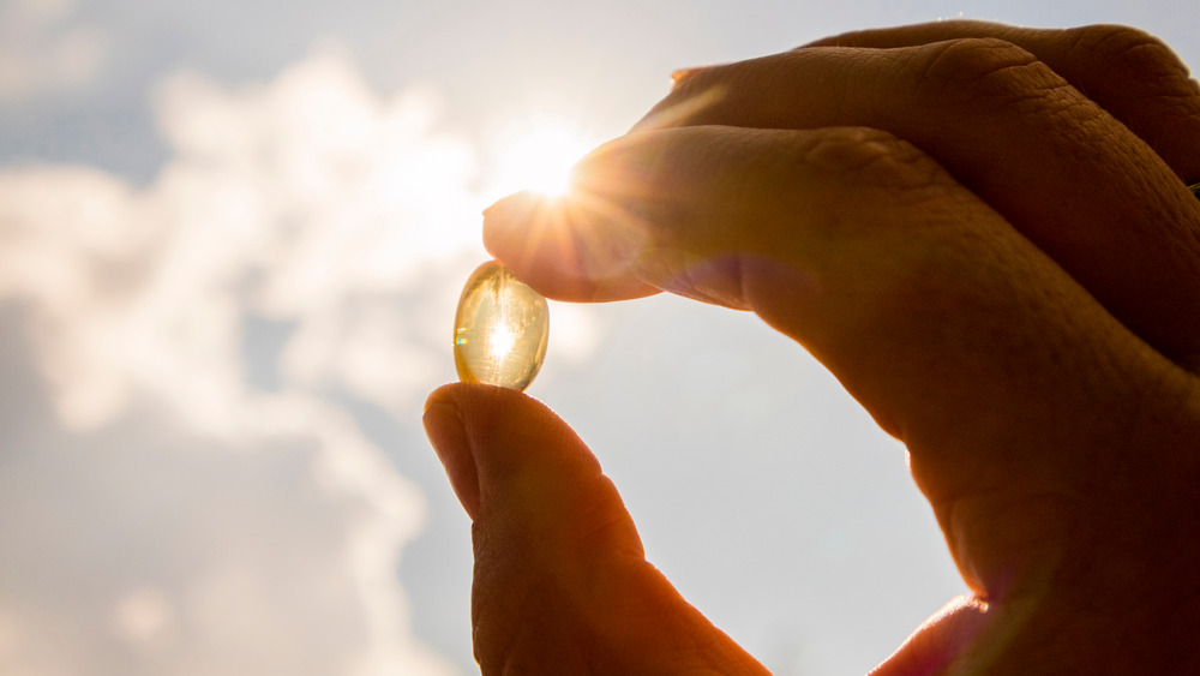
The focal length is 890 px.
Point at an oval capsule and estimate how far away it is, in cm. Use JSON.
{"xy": [499, 329], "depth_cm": 9.8}
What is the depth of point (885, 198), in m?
0.060
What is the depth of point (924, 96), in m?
0.067
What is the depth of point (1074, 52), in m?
0.074
